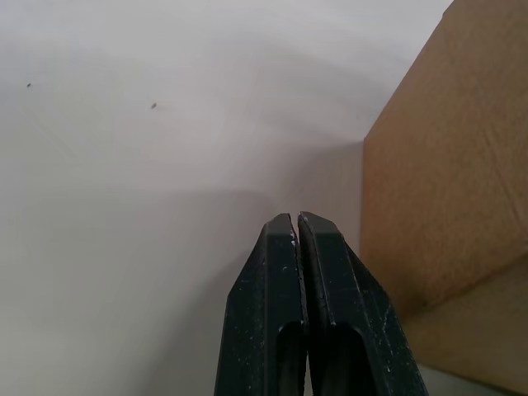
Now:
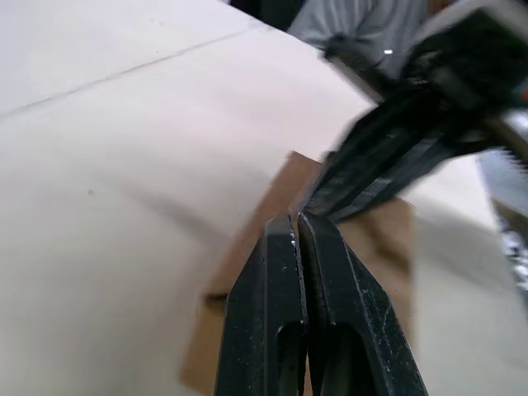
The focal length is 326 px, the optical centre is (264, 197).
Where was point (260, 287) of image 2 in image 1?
on the gripper
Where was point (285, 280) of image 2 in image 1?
on the gripper
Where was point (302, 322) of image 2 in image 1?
on the gripper
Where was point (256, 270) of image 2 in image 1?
on the gripper
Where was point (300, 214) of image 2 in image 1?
on the gripper
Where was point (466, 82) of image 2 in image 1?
out of view
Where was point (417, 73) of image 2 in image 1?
out of view
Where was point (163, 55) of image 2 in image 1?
out of view
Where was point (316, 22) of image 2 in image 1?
out of view
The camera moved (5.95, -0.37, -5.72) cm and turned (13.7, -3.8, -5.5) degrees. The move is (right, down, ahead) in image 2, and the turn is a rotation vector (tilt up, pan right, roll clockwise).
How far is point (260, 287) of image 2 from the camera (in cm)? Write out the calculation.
Same point in image 1: it moves with the camera, so can't triangulate
Depth by eye: about 6.4 cm
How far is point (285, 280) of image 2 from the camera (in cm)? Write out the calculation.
Same point in image 1: it moves with the camera, so can't triangulate
Depth by eye: about 6.3 cm
